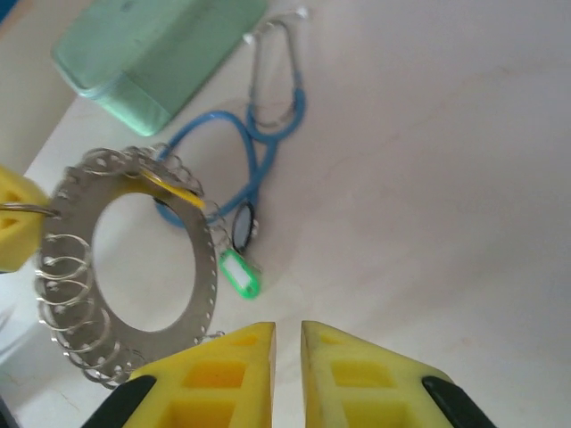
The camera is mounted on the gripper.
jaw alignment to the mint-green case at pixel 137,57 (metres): left 0.168, up 0.054
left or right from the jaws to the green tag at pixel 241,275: left
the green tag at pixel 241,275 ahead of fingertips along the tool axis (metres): 0.166
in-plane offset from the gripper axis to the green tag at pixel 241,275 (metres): left 0.038, down 0.103
